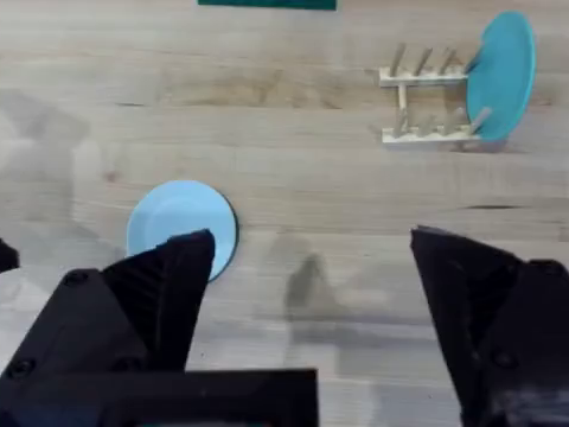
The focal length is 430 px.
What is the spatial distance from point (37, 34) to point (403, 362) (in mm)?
546

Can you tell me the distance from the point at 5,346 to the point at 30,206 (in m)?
0.14

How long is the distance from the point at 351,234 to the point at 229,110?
0.19 m

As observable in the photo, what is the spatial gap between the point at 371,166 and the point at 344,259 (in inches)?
4.00

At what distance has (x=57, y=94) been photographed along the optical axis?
0.50 meters

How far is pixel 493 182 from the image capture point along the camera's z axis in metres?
0.44

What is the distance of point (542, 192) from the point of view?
0.43m

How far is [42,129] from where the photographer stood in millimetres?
498

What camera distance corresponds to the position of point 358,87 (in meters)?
0.47

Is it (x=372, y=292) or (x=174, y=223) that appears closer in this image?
(x=372, y=292)

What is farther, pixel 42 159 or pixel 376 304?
pixel 42 159

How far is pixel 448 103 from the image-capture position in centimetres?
45.5

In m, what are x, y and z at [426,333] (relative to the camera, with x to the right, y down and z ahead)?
(0.139, 0.118, 0.418)

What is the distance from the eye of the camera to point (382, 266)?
0.43 m

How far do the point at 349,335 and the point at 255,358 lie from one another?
0.10 m

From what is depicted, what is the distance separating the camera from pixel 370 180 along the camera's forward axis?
450mm

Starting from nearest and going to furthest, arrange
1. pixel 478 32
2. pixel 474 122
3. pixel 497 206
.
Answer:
pixel 474 122
pixel 497 206
pixel 478 32

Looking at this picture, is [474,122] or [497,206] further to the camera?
[497,206]

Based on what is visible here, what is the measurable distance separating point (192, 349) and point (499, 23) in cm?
42.5

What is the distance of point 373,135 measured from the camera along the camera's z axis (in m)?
0.46

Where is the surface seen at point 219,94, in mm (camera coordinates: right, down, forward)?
(-71, -132, 484)

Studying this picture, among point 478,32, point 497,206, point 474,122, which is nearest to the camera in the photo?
point 474,122

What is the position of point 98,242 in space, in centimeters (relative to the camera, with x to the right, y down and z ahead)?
(-19.4, 3.1, 46.9)
